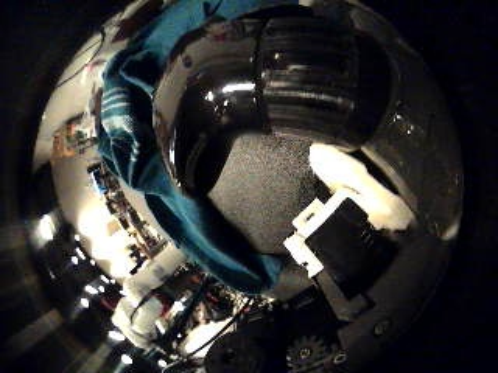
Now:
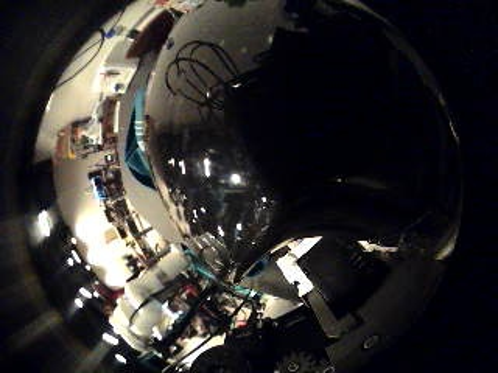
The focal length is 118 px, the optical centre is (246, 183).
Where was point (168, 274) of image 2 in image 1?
[166, 269]
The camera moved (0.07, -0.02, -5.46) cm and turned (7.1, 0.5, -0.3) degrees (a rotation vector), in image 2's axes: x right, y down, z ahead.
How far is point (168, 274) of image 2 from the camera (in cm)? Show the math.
In image 1: (166, 269)
Lens distortion: too large to triangulate
Estimated depth ≈ 33.9 cm
